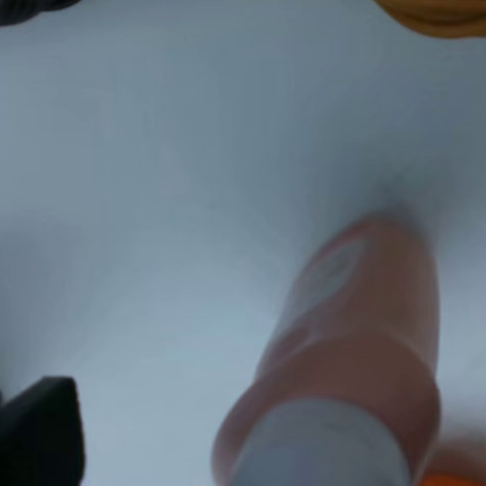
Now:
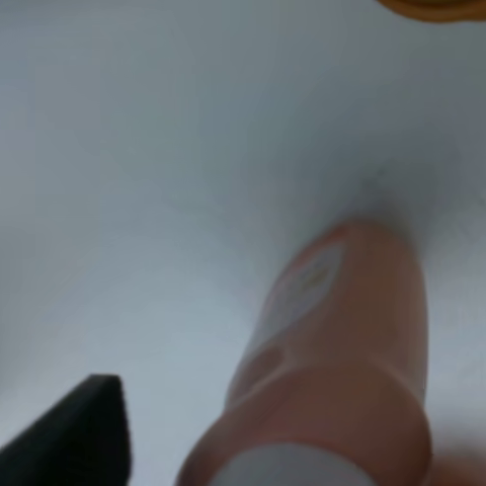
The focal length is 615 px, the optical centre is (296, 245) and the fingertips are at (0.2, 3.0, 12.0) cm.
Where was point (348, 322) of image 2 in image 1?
[363, 304]
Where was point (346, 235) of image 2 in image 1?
[366, 230]
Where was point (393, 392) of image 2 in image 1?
[403, 359]
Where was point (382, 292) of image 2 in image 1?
[395, 279]
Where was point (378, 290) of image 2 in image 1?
[391, 277]
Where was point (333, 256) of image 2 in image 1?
[353, 249]
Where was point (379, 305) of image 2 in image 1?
[392, 290]
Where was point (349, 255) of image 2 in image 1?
[368, 247]
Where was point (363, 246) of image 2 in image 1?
[378, 241]
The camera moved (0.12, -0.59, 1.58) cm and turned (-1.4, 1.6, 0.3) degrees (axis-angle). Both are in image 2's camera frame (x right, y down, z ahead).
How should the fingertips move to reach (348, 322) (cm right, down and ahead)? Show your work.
Same point in image 1: (363, 304)
Lens distortion: small
Corrected for the turn = (363, 304) rotated by (1.4, -1.6, -0.3) degrees = (346, 288)
Disparity in y = 288 - 322 = -34 px
Pixels from centre = 288 - 245 = 43 px
Depth = (focal length × move down - pixels from centre × move ahead) / disparity = (615 × (-0.59) - 43 × 1.58) / (-34) = (-362.85 - 67.94) / (-34) = -430.79 / (-34) = 12.7 cm
Right of the camera = (x - centre x) × depth / focal length = (348 - 296) × 12.7 / 615 = 1.1 cm
Down from the camera = (y - centre y) × depth / focal length = (322 - 245) × 12.7 / 615 = 1.6 cm
From the fingertips = (right, down, depth) - fingertips = (1.1, 1.6, 12.7) - (0.2, 3.0, 12.0) = (0.9, -1.4, 0.7) cm
If I closed now, would that point be between the fingertips? maybe
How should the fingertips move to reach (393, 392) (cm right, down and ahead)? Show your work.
Same point in image 1: (403, 359)
Lens distortion: small
Corrected for the turn = (403, 359) rotated by (1.4, -1.6, -0.3) degrees = (386, 343)
Disparity in y = 343 - 392 = -49 px
Pixels from centre = 343 - 245 = 98 px
Depth = (focal length × move down - pixels from centre × move ahead) / disparity = (615 × (-0.59) - 98 × 1.58) / (-49) = (-362.85 - 154.84) / (-49) = -517.69 / (-49) = 10.6 cm
Right of the camera = (x - centre x) × depth / focal length = (393 - 296) × 10.6 / 615 = 1.7 cm
Down from the camera = (y - centre y) × depth / focal length = (392 - 245) × 10.6 / 615 = 2.5 cm
From the fingertips = (right, down, depth) - fingertips = (1.7, 2.5, 10.6) - (0.2, 3.0, 12.0) = (1.5, -0.5, -1.4) cm
If I closed now, would that point be between the fingertips? yes
